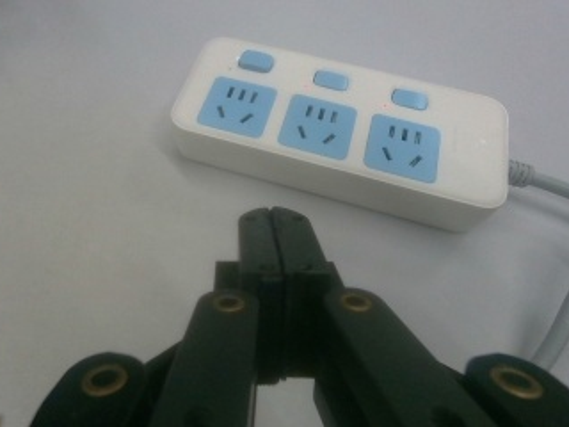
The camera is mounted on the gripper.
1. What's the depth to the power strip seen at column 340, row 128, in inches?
It's roughly 7.6 inches from the lens.
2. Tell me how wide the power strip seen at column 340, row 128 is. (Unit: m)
About 0.073 metres across.
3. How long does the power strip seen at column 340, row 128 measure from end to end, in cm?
I'd put the power strip seen at column 340, row 128 at 16.4 centimetres.
